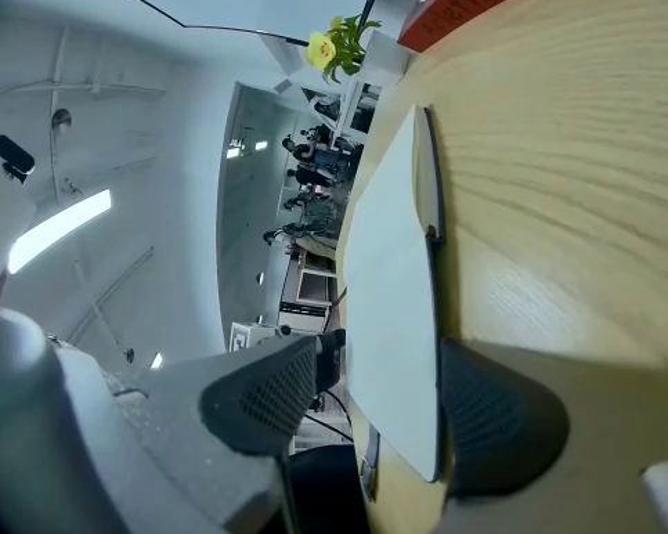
1. distance from camera to point column 349, row 216? Report lengths in meters. Leave out the unit.
0.50
2. Which object, point column 245, row 143 or the notebook at column 390, row 287, has more distance to the camera?
point column 245, row 143
3. Distance of point column 296, row 133 from the lens? Report lengths in meters. Leave out the unit.
4.19
4. the camera and point column 320, row 269 less than 3 meters apart? Answer yes or no.
No.
5. Let me know the depth of point column 241, row 90. Report lengths in meters. Leave out the unit.
2.30
6. How far into the scene is point column 444, row 82, counting from the camera? Report lengths in meters. Leave out the unit.
0.13
